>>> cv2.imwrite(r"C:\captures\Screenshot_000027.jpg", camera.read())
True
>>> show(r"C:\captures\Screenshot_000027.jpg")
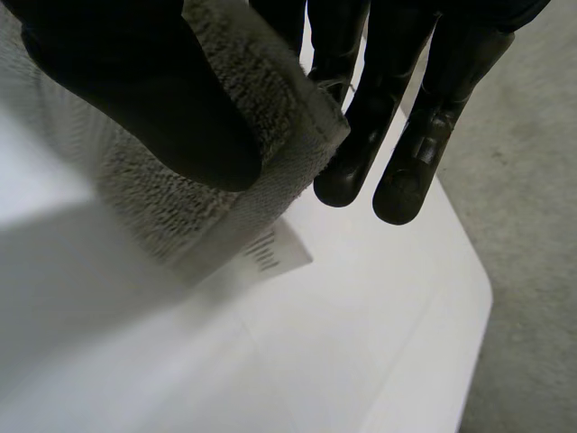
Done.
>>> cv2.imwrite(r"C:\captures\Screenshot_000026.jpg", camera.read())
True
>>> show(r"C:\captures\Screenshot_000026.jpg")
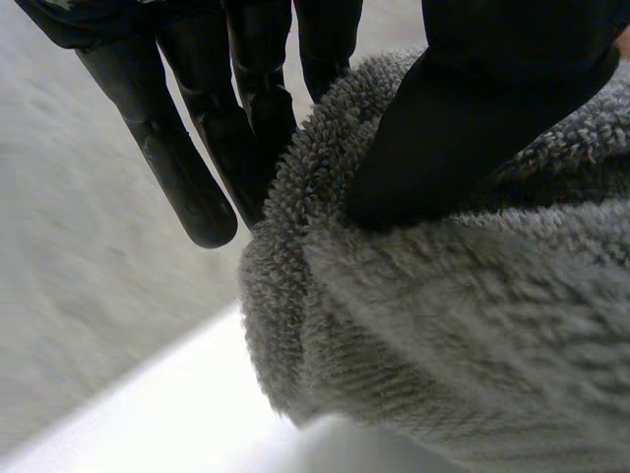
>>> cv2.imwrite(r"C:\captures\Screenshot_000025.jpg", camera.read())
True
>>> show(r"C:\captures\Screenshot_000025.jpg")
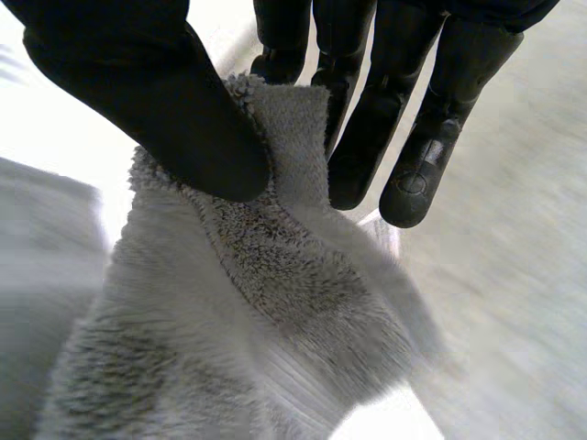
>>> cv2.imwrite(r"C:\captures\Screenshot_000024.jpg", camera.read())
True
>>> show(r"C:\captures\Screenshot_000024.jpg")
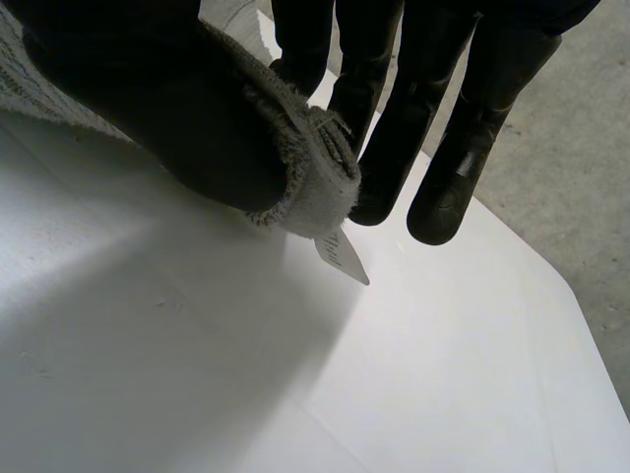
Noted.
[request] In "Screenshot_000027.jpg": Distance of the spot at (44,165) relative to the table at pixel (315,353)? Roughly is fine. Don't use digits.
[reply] Twenty-four centimetres
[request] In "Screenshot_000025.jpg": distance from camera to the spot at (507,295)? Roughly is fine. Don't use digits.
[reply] Fifty-one centimetres
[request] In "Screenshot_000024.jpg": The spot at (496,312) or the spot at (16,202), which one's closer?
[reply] The spot at (16,202)
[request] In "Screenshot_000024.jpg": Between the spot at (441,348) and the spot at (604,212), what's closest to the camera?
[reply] The spot at (441,348)
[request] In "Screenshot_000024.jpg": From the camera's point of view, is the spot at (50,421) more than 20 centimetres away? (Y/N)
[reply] N
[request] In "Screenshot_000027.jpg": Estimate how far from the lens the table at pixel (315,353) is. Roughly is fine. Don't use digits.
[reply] Thirty centimetres
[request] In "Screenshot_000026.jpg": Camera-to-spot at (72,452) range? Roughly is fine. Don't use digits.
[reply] Thirty-seven centimetres
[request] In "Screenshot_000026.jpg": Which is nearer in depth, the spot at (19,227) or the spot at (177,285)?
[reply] The spot at (19,227)
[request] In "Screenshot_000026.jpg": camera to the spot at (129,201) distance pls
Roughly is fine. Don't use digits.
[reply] Fifty-three centimetres
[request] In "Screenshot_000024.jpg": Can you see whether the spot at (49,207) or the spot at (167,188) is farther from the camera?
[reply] The spot at (167,188)
